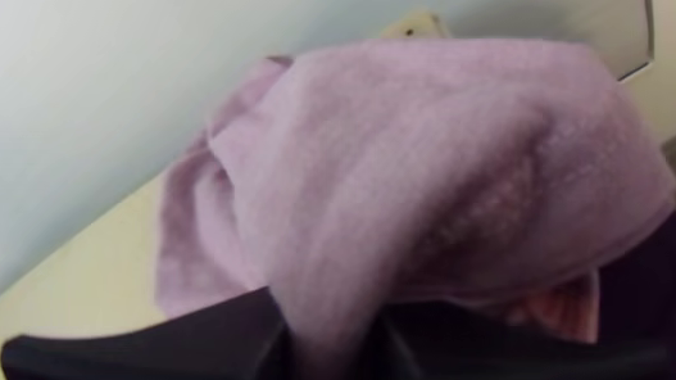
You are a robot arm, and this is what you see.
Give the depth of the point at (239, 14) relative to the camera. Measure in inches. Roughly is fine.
Maybe 16in.
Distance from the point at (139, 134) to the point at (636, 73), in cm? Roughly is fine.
Just about 76cm.
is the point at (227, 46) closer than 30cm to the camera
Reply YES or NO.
NO
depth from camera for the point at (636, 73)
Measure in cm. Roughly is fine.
The point at (636, 73) sits about 59cm away.
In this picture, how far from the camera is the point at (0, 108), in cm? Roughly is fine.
Roughly 43cm from the viewpoint.
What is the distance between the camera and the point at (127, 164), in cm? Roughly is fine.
The depth is 56cm.
